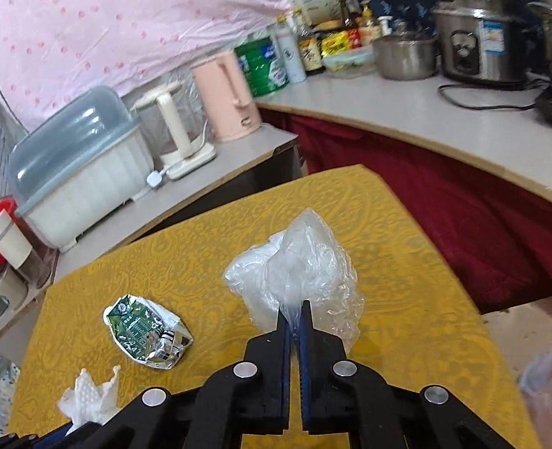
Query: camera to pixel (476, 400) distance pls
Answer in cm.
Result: It's roughly 15 cm from the lens.
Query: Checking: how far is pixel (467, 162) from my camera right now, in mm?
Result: Pixel (467, 162) sits about 339 mm away.
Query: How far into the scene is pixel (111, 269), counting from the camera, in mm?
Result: Looks like 444 mm.
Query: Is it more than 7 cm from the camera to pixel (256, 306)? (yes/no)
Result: Yes
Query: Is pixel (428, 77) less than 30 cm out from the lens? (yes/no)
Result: No
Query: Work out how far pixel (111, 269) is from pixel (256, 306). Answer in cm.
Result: Around 41 cm, point to point.
